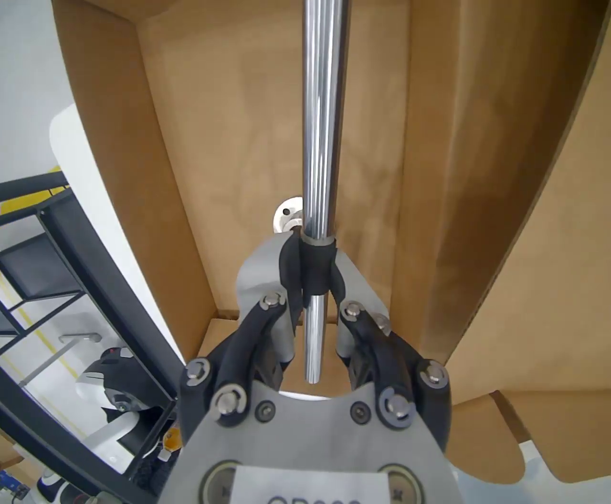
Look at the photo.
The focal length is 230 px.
Question: Which is nearest the camera out of the point at <294, 440> and the long shiny steel rod at <322, 120>?
A: the point at <294, 440> B: the long shiny steel rod at <322, 120>
Answer: A

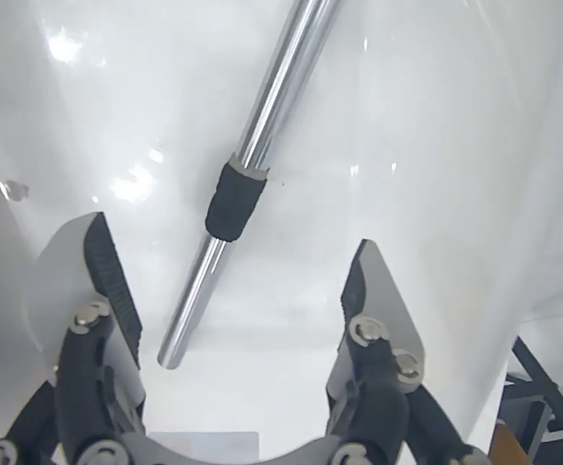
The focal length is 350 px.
Question: Which is nearest the camera out of the point at <151, 454> and the shiny metal rod at <291, 46>?
A: the point at <151, 454> B: the shiny metal rod at <291, 46>
Answer: A

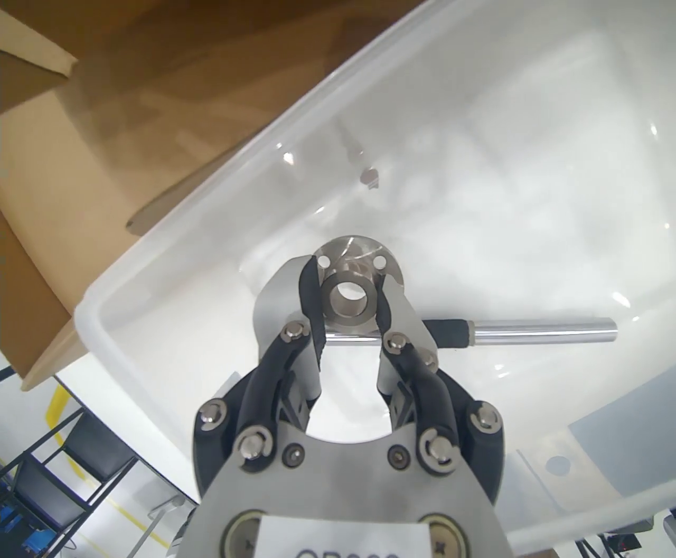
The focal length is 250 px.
Question: Which is nearest the camera out of the point at <482, 406> and the point at <65, 279>?
A: the point at <65, 279> B: the point at <482, 406>
Answer: B

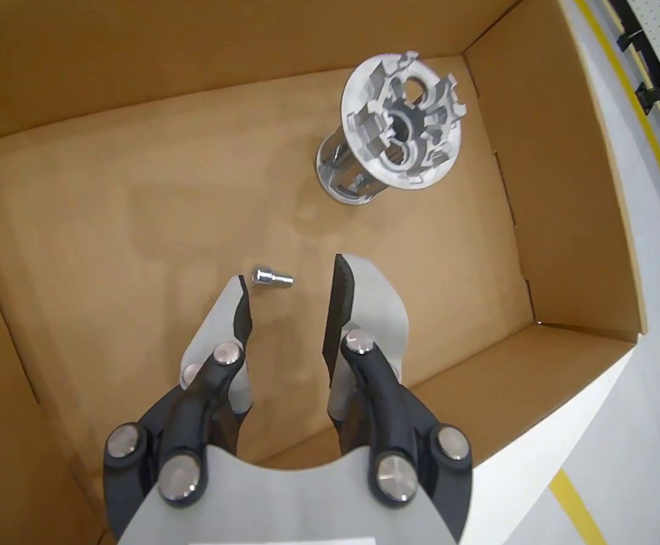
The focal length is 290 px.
Question: Which is nearest the camera out of the point at <593, 396> and the point at <19, 390>?
A: the point at <19, 390> B: the point at <593, 396>
Answer: A

